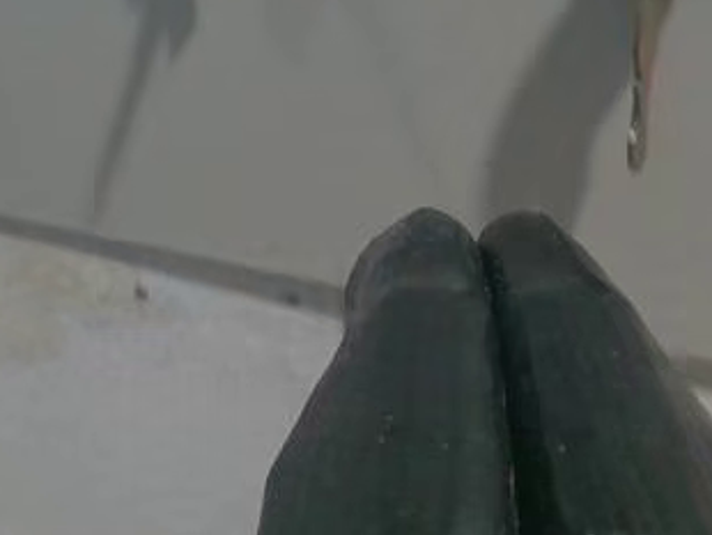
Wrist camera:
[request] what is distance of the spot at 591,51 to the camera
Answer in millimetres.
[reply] The depth is 232 millimetres.
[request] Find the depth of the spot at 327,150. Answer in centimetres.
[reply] The spot at 327,150 sits about 26.6 centimetres away.
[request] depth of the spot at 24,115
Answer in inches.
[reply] That's 11.8 inches.
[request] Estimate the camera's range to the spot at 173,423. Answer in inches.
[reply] It's roughly 12.7 inches from the lens.
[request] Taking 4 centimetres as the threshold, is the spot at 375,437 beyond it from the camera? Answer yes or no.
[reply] Yes.
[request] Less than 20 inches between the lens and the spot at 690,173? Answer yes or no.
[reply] Yes.
